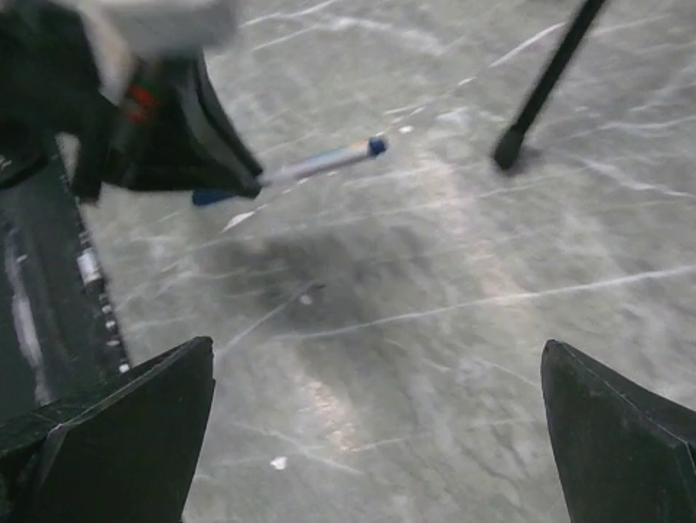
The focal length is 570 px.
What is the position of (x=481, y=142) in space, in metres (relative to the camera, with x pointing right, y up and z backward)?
(0.093, 0.083, -0.395)

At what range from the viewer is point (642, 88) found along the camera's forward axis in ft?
1.219

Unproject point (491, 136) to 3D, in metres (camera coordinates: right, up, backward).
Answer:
(0.100, 0.087, -0.394)

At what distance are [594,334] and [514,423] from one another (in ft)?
0.232

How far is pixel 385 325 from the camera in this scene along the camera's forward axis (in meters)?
0.367

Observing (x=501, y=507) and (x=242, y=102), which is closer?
(x=501, y=507)

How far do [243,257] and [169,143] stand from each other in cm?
13.0

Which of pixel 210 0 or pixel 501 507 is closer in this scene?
pixel 210 0

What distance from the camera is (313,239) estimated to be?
40.7cm

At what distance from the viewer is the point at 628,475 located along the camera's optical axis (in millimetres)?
89

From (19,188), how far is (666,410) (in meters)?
0.543

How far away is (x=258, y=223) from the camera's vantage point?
0.427 metres

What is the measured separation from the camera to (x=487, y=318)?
349 mm

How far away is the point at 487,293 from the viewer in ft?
1.162

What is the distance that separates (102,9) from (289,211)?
22.2 centimetres

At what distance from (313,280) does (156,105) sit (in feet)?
0.559

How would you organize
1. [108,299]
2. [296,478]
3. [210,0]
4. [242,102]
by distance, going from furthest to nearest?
[242,102], [108,299], [296,478], [210,0]

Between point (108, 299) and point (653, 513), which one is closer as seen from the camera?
point (653, 513)

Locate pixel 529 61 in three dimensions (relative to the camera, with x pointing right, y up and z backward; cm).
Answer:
(13.0, 14.3, -40.6)

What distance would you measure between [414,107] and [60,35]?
23.8 centimetres

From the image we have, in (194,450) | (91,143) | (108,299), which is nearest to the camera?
(194,450)

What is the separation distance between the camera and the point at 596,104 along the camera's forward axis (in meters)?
0.377

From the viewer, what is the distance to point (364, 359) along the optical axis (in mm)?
364
